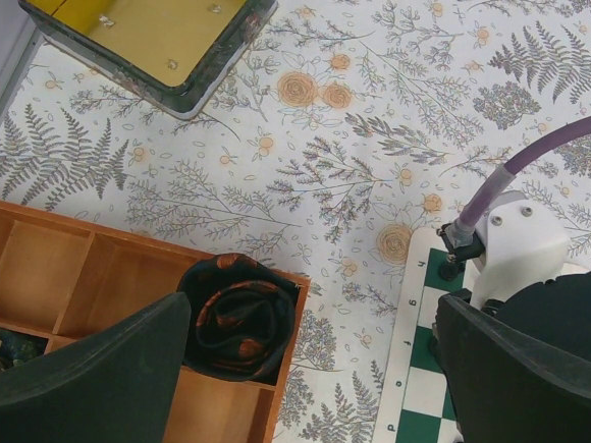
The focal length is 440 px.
Please report the left/right offset of the orange tray at (9,265) from the gripper. 260mm to the left
How far does the arm still need to advance before the fingertips are even with the orange tray at (9,265)? 142mm
